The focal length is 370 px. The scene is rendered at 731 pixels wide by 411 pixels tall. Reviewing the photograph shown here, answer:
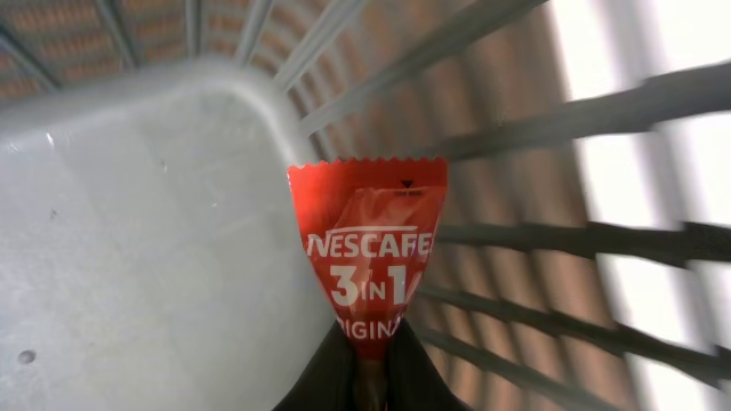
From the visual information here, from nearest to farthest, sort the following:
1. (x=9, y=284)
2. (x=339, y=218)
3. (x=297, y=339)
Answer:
(x=339, y=218) < (x=9, y=284) < (x=297, y=339)

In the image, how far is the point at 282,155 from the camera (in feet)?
0.87

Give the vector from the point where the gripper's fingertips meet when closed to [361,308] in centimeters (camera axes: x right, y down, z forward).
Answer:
(-0.1, -1.2, -1.6)

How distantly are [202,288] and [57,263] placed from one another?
7.9 centimetres

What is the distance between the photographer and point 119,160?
0.22 metres

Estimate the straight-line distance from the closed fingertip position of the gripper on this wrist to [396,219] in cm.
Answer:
3.4

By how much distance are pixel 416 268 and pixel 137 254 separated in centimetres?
21.0

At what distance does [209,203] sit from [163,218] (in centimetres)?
2.8

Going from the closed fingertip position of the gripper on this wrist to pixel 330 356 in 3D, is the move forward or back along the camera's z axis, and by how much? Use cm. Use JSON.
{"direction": "back", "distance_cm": 2.4}

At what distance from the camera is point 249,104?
0.25 metres

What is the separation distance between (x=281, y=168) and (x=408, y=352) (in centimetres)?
21.2

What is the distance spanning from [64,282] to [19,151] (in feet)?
0.25

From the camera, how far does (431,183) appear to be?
0.08 meters

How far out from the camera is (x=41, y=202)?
8.14 inches

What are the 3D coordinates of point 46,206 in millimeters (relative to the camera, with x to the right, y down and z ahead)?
(-182, 0, 207)

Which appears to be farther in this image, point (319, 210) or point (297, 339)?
point (297, 339)

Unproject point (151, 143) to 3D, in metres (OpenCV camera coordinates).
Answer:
(-0.137, -0.039, 0.231)

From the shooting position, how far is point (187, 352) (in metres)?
0.24

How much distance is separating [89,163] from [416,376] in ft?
0.78

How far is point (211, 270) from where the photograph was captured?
0.24 meters

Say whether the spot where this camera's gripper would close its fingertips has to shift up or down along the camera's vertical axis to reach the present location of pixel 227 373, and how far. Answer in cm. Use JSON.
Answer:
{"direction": "down", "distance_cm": 7.8}

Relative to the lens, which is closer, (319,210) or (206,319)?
(319,210)

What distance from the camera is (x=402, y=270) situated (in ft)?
0.27

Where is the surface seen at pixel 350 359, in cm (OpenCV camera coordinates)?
(-0.4, 3.0, 7.2)

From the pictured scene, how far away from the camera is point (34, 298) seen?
0.21 metres

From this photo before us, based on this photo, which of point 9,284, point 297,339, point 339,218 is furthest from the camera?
point 297,339

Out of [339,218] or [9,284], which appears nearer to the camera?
[339,218]
